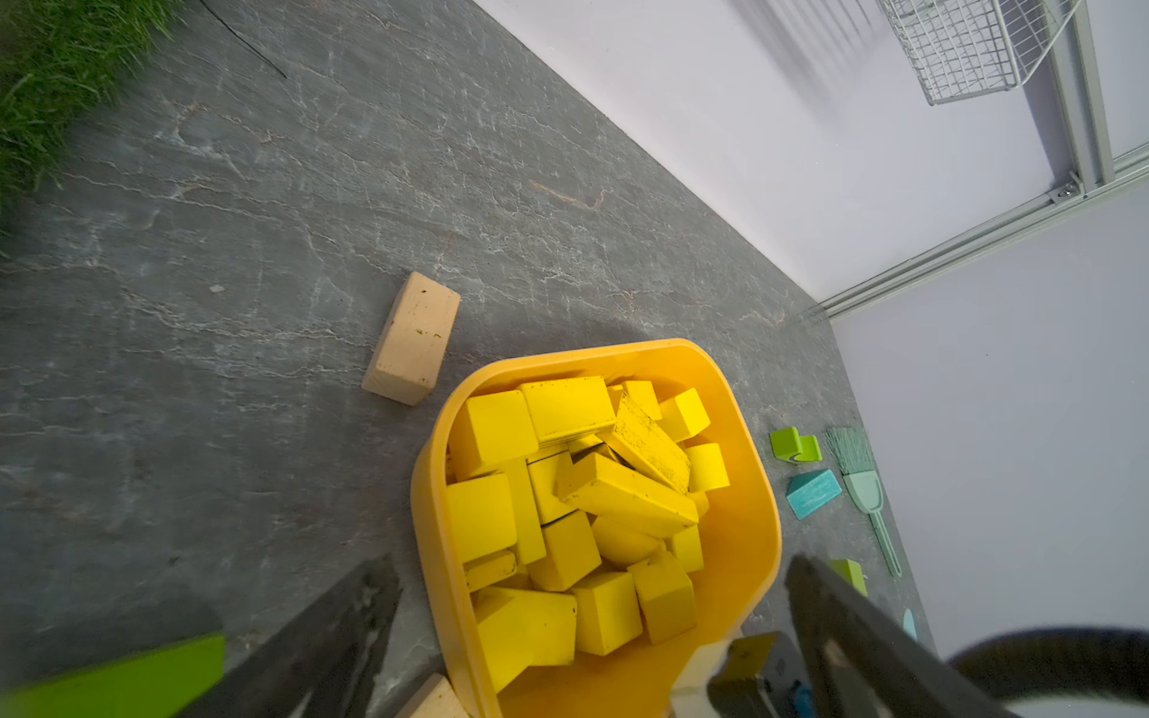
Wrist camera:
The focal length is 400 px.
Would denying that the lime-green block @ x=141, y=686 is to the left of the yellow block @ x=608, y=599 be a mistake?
yes

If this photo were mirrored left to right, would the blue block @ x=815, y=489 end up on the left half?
yes

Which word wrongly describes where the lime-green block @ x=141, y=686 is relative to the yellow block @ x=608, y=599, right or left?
right

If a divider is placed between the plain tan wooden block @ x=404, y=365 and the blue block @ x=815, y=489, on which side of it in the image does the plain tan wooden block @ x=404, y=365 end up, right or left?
left

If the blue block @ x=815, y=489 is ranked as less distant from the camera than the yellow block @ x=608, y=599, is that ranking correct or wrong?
wrong

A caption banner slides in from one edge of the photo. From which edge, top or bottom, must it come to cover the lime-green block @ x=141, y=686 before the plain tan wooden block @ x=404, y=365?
bottom

